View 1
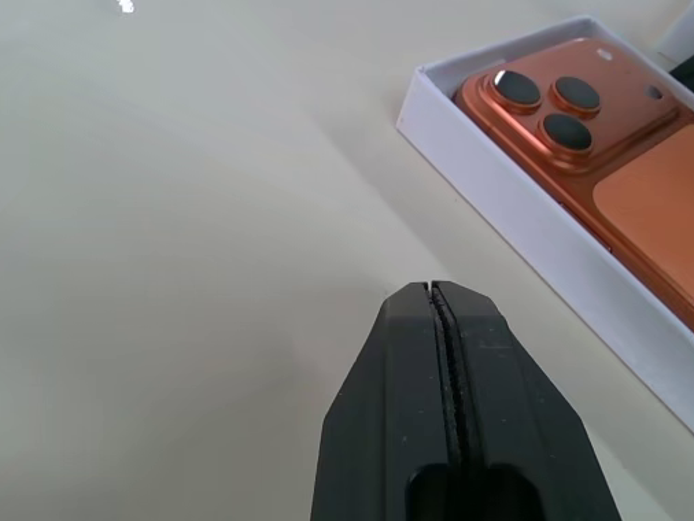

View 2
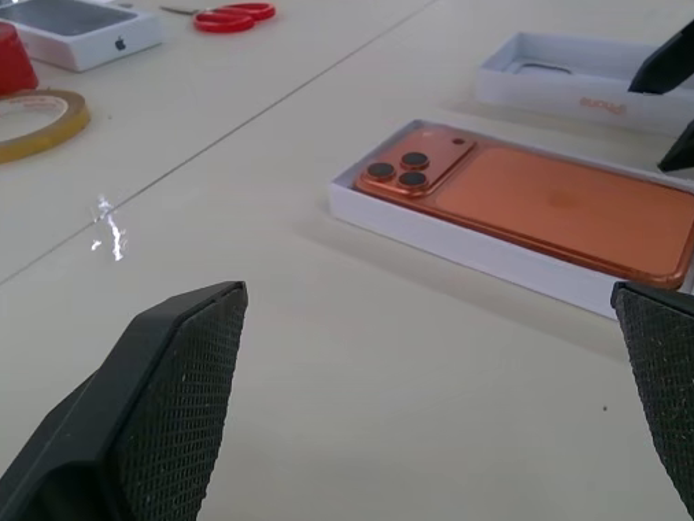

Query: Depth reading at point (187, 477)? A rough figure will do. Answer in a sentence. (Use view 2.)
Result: From the lens, point (187, 477) is about 8 centimetres away.
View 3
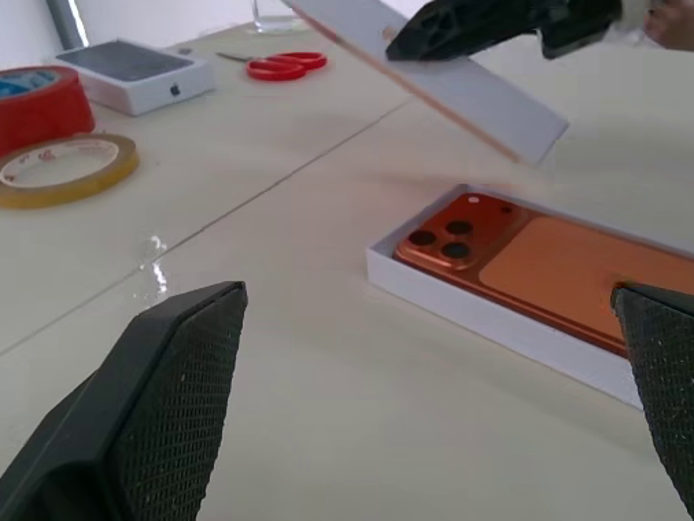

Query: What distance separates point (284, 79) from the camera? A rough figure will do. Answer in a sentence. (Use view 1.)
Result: In camera coordinates, point (284, 79) has a depth of 16 centimetres.
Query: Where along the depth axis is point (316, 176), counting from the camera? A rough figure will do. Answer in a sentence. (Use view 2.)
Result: The camera is separated from point (316, 176) by 32 centimetres.
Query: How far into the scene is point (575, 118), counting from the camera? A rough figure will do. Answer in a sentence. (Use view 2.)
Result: Point (575, 118) lies at roughly 35 centimetres from the camera.
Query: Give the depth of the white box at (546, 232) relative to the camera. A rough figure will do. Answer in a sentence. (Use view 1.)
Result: The distance between the lens and the white box at (546, 232) is 13 centimetres.
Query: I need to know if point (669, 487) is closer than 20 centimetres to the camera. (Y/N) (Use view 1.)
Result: Y
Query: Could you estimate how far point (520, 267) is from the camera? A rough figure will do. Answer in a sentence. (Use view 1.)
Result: The camera sees point (520, 267) at a depth of 14 centimetres.
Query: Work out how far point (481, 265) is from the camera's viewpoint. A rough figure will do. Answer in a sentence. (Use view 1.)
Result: The camera is separated from point (481, 265) by 14 centimetres.
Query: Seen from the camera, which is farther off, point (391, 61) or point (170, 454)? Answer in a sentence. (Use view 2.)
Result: For point (391, 61) versus point (170, 454), the deeper object is point (391, 61).
